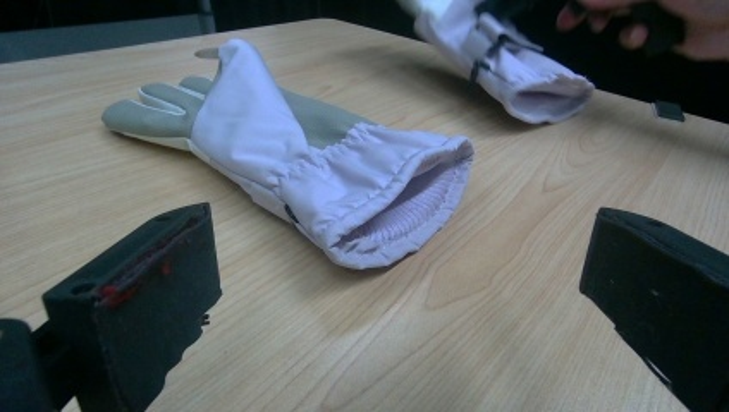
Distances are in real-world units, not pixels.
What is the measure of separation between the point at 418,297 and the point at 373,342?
0.031 m

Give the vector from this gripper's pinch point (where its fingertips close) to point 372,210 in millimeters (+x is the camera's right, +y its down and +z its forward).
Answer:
(-6, -6, 44)

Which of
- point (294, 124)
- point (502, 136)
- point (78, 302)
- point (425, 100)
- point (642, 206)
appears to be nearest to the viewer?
point (78, 302)

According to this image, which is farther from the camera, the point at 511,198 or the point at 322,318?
the point at 511,198

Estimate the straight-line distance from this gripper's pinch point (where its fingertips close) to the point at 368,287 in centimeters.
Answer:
6.1

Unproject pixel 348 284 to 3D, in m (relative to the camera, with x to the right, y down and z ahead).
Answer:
(-0.007, 0.035, 0.168)

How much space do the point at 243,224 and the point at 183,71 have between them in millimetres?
268

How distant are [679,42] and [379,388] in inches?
12.77

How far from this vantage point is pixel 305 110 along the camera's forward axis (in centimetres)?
24.9

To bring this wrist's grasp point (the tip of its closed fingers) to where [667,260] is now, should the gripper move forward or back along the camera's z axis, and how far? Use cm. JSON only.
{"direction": "back", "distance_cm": 4.5}

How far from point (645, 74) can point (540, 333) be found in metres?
0.382

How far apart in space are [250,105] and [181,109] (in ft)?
0.218

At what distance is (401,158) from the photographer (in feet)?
0.584

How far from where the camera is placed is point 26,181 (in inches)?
8.48

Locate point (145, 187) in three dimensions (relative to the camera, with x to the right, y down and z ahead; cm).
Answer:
(-12.8, -1.1, 21.7)

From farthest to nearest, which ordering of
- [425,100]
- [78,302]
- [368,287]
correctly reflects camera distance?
[425,100] → [368,287] → [78,302]

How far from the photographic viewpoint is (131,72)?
37.1cm

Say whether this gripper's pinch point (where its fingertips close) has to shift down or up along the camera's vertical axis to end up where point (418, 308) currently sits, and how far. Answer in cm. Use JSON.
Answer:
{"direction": "down", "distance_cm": 3.6}

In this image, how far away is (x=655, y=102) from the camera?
14.64 inches

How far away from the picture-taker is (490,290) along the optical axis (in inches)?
6.68

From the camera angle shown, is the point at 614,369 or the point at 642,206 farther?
the point at 642,206

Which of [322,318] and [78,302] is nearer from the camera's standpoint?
[78,302]

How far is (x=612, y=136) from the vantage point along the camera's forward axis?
0.309 metres

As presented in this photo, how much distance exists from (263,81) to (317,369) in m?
0.170

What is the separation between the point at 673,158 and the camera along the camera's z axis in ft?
0.920

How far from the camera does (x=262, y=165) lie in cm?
18.7

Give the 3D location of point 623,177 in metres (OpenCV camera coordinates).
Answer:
(0.179, -0.020, 0.256)
